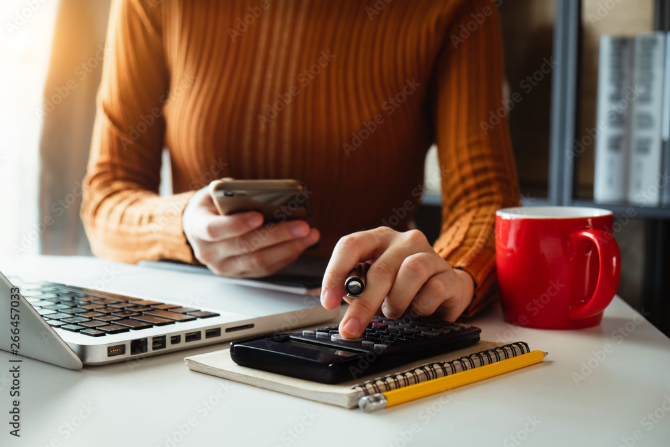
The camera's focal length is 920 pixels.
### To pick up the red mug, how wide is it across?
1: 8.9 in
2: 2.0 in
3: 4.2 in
3

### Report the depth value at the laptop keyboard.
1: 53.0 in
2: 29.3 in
2

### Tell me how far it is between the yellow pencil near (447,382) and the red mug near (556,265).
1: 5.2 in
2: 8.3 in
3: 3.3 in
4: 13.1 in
2

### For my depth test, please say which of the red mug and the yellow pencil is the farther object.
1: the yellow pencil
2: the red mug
2

